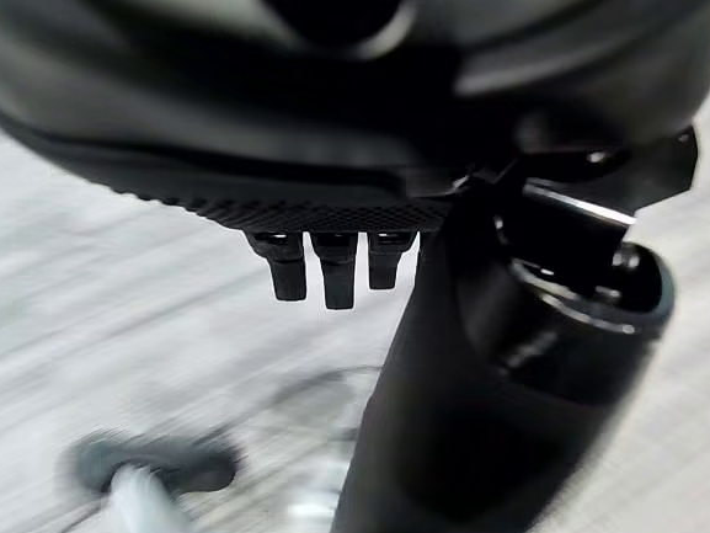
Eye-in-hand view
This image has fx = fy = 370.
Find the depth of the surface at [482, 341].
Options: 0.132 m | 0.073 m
0.073 m
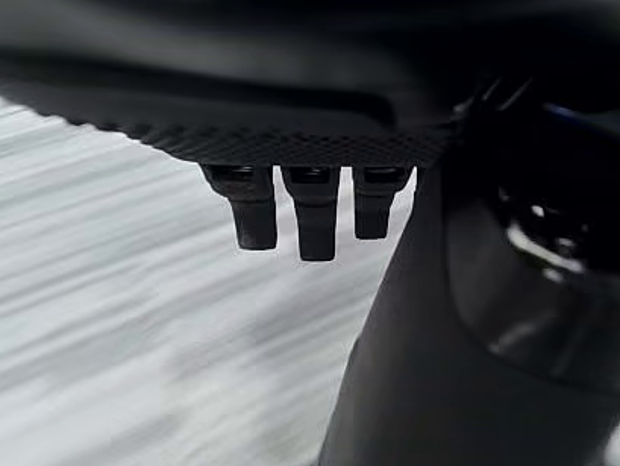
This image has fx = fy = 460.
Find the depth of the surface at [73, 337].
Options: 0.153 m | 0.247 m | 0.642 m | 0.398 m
0.642 m
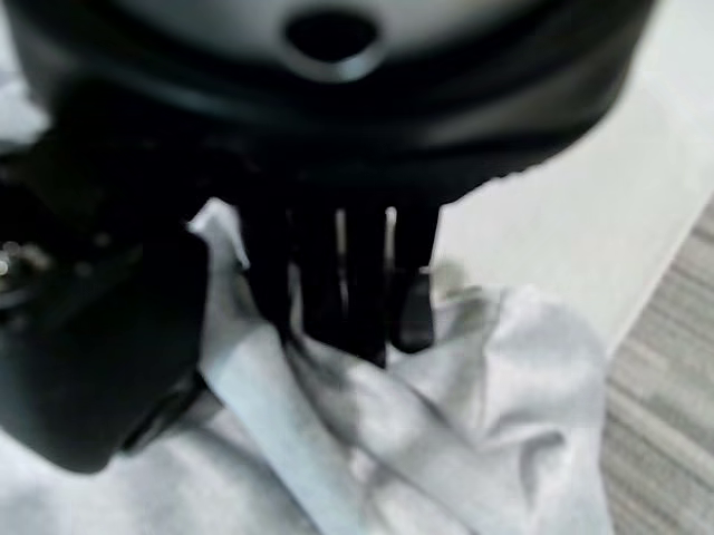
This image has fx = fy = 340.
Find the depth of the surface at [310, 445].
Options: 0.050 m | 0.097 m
0.097 m
